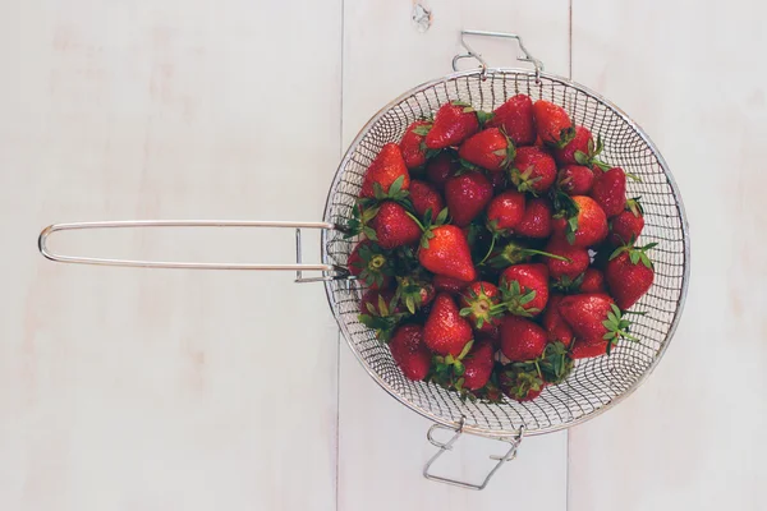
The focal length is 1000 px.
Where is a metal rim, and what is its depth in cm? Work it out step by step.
Pixel: (679, 208)
Endpoints: (344, 155), (671, 339)
Size in the image = √((671 - 344)² + (339 - 155)²) = 375 px
Real size ≈ 22.8 cm
Depth = focal length · real size / size in the image = 1000 · 22.8 / 375 = 60.8 cm
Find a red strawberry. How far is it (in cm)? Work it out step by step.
Pixel: (595, 318)
Endpoints: (560, 302), (634, 339)
Size in the image = √((634 - 560)² + (339 - 302)²) = 83 px
Real size ≈ 4.8 cm
Depth = focal length · real size / size in the image = 1000 · 4.8 / 83 = 57.8 cm
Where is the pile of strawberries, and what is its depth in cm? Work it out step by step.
Pixel: (497, 248)
Endpoints: (457, 102), (536, 396)
Size in the image = √((536 - 457)² + (396 - 102)²) = 304 px
Real size ≈ 17.9 cm
Depth = focal length · real size / size in the image = 1000 · 17.9 / 304 = 58.9 cm
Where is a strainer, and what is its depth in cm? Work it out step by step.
Pixel: (347, 291)
Endpoints: (45, 230), (684, 276)
Size in the image = √((684 - 45)² + (276 - 230)²) = 641 px
Real size ≈ 41.5 cm
Depth = focal length · real size / size in the image = 1000 · 41.5 / 641 = 64.7 cm
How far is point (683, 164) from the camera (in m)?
0.704
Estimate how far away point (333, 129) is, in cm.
67.6
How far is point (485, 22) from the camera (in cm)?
69.0
